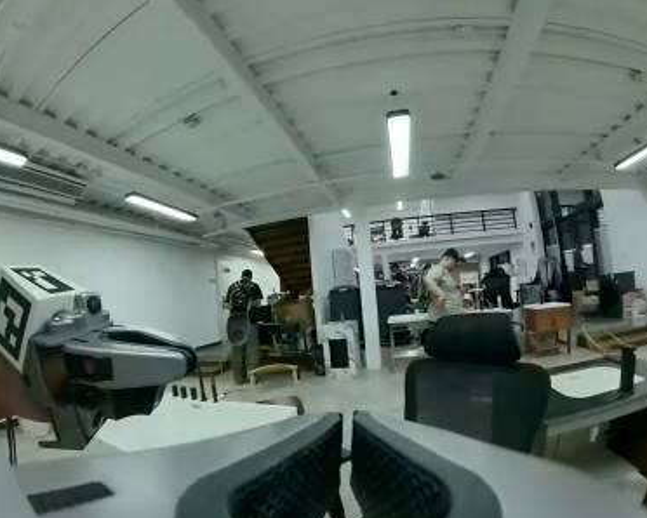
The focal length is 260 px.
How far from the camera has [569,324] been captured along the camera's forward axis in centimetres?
290.2

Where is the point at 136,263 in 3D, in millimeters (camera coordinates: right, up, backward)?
(-3316, -18, -4237)

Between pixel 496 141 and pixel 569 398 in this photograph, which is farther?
pixel 496 141

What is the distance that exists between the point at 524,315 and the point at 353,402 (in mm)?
3003

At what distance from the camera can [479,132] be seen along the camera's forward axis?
237.3 centimetres

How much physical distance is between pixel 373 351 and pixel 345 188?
2.650 m

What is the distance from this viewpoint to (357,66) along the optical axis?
5.939ft

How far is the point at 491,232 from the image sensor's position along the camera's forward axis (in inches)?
189.58

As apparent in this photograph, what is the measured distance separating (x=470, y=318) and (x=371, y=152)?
109.56 inches

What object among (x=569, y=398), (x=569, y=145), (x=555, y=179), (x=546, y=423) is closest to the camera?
(x=546, y=423)

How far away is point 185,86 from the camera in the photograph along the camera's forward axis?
5.998 feet

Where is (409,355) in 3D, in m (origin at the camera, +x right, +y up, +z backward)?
(1.286, -1.452, -3.643)

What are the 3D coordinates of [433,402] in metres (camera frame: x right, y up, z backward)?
(0.397, -0.523, -0.819)

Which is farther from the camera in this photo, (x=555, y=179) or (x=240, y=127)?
(x=555, y=179)

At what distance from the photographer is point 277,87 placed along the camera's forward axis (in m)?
2.007

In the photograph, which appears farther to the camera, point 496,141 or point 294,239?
point 294,239

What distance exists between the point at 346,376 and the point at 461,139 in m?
3.518

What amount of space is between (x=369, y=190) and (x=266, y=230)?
2.250 m

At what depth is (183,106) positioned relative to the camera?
81.07 inches

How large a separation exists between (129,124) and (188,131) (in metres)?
0.570

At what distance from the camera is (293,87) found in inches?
79.67

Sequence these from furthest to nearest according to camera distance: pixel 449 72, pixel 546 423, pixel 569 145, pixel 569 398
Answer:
pixel 569 145
pixel 449 72
pixel 569 398
pixel 546 423

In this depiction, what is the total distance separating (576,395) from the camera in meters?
0.655
